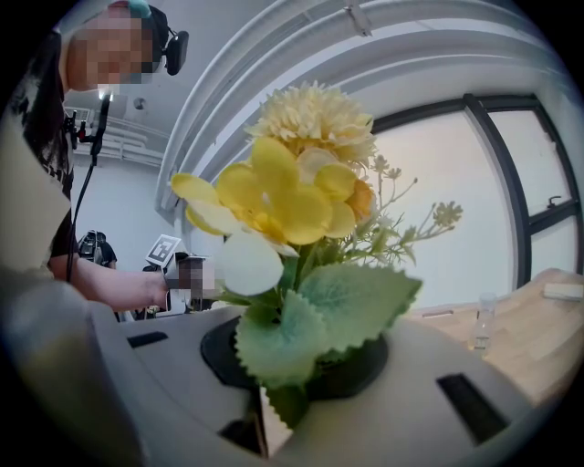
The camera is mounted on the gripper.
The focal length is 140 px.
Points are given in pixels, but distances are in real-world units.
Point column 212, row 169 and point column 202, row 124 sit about 84.2 cm from each other.
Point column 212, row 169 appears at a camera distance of 129.3 cm.
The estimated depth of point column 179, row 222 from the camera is 169.2 cm.
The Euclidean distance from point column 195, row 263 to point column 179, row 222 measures 212.9 cm.
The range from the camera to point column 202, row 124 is 137.1 cm.
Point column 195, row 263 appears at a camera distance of 21.2 cm.
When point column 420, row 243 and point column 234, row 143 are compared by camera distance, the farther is point column 234, row 143.
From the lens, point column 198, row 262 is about 21.4 cm away.
